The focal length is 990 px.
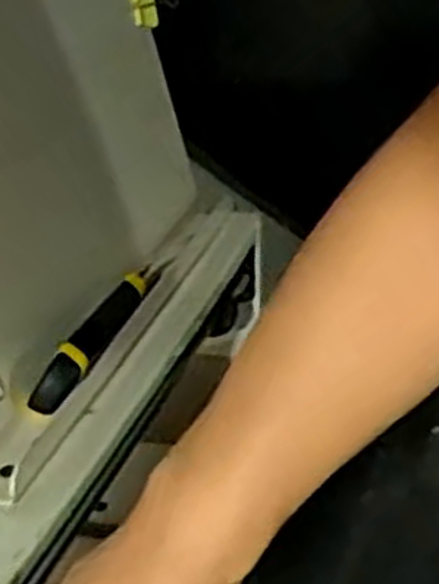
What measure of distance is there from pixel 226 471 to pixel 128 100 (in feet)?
1.45

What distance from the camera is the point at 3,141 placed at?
0.63 meters

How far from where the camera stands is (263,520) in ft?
1.15

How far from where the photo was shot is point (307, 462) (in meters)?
0.35

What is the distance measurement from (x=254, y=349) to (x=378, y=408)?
0.05 m

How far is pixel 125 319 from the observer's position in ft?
2.00

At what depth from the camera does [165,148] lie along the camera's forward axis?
0.79 meters

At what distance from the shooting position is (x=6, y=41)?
0.58 meters

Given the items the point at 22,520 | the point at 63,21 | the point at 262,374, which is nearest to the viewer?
the point at 262,374

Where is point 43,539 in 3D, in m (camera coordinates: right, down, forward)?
(-0.084, 0.118, 0.456)

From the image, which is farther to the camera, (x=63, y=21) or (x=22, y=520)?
(x=63, y=21)

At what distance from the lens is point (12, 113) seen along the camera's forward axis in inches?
24.51

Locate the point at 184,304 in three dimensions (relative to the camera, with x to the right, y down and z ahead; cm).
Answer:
(-2.4, 0.9, 66.0)

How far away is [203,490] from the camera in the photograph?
35.4 cm

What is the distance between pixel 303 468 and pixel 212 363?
0.51m

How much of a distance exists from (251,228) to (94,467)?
12.03 inches

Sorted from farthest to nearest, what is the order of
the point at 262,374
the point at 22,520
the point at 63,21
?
the point at 63,21
the point at 22,520
the point at 262,374

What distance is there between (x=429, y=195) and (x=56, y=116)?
1.276 feet

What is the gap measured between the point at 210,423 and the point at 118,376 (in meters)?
0.23

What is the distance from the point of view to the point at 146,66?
29.84 inches

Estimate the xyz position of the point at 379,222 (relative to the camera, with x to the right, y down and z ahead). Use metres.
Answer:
(0.052, -0.022, 0.335)
